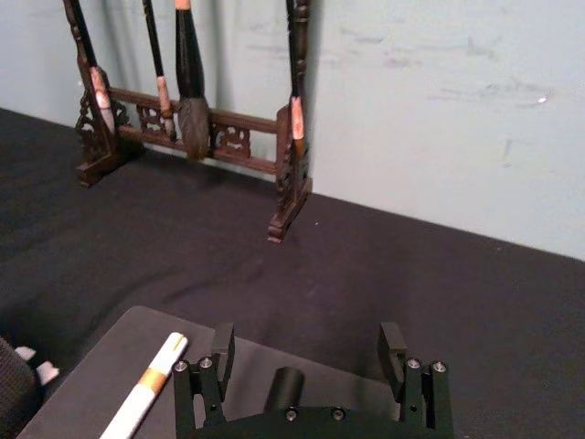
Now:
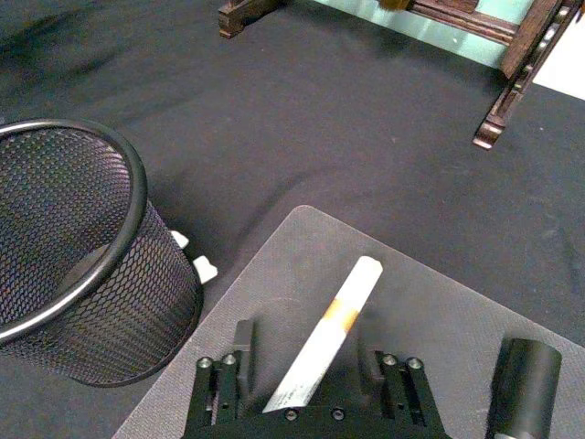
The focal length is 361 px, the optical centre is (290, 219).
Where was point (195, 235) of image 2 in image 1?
[42, 346]
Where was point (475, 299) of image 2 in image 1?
[259, 349]
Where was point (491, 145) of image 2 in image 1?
[281, 240]
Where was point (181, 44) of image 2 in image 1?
[45, 196]
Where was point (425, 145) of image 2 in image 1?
[233, 247]
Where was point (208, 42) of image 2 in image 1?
[70, 192]
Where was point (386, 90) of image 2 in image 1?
[208, 211]
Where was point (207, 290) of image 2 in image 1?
[47, 387]
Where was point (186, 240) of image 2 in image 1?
[34, 352]
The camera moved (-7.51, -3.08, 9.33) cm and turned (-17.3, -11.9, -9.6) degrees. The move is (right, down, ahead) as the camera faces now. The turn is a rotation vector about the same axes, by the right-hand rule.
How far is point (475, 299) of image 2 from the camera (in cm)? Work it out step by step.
Same point in image 1: (259, 349)
Lens distortion: small
With the camera's turn undone = (259, 349) rotated by (17.3, 11.9, 9.6) degrees = (323, 235)
Parallax in x = 323 - 475 = -152 px
Pixels from centre = 323 - 290 = 33 px
Depth = (focal length · move right - pixels from centre · move ahead) / parallax = (361 · (-7.51) - 33 · 9.33) / (-152) = (-2711.11 - 307.89) / (-152) = -3019 / (-152) = 19.9 cm
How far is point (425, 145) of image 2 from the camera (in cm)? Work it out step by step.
Same point in image 1: (233, 247)
Lens distortion: small
With the camera's turn undone = (233, 247) rotated by (17.3, 11.9, 9.6) degrees = (314, 133)
Parallax in x = 314 - 425 = -111 px
Pixels from centre = 314 - 290 = 24 px
Depth = (focal length · move right - pixels from centre · move ahead) / parallax = (361 · (-7.51) - 24 · 9.33) / (-111) = (-2711.11 - 223.92) / (-111) = -2935.03 / (-111) = 26.4 cm
